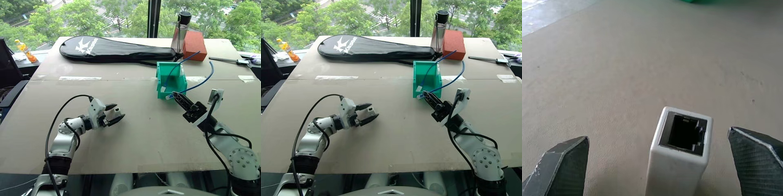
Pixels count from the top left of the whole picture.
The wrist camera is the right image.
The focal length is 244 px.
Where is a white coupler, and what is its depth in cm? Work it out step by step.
Pixel: (679, 158)
Edges: (649, 153), (706, 167)
Span in the image = sqrt((706 - 649)**2 + (167 - 153)**2) = 59 px
True span ~ 1.9 cm
Distance from the camera = focal length * true span / span in the image = 244 * 1.9 / 59 = 7.9 cm
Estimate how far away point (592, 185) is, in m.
0.10
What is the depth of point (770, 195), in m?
0.07
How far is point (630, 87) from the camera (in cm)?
15.1
